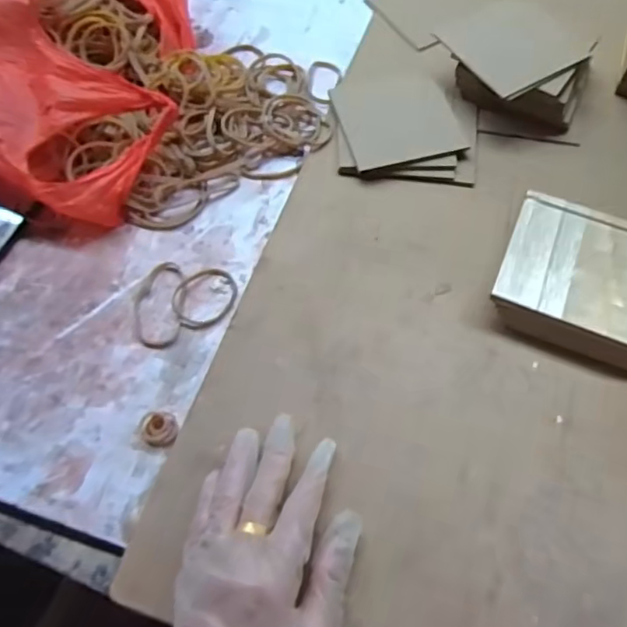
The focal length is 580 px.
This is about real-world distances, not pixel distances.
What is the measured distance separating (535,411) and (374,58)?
0.389m

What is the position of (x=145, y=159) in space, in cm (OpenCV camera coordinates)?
(-14.3, -13.5, 49.4)

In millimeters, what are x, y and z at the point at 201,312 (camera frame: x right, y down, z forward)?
(-87, -4, 463)

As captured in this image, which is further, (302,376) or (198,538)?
(302,376)

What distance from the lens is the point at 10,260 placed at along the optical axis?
48.8 centimetres

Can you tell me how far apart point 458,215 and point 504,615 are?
0.299 meters

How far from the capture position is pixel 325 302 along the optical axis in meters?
0.457

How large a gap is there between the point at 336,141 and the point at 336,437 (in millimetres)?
271

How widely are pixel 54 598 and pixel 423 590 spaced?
1.664 ft

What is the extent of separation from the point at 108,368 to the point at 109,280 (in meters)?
0.076

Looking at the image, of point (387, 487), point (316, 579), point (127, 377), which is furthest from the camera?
point (127, 377)

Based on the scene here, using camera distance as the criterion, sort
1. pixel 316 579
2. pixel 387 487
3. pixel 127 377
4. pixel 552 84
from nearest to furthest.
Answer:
pixel 316 579
pixel 387 487
pixel 127 377
pixel 552 84

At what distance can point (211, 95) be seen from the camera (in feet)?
1.727

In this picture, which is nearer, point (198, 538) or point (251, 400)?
point (198, 538)

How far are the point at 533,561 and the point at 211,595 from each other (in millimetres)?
198

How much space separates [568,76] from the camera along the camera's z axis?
0.502 m

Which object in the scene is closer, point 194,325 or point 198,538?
point 198,538

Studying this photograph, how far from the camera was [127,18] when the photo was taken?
55.1cm

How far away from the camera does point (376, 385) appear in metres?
0.435

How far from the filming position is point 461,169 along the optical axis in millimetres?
513

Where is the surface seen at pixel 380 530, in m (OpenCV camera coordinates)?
(0.044, 0.138, 0.389)

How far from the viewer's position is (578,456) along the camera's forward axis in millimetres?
403

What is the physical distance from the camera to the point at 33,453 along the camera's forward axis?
16.31 inches
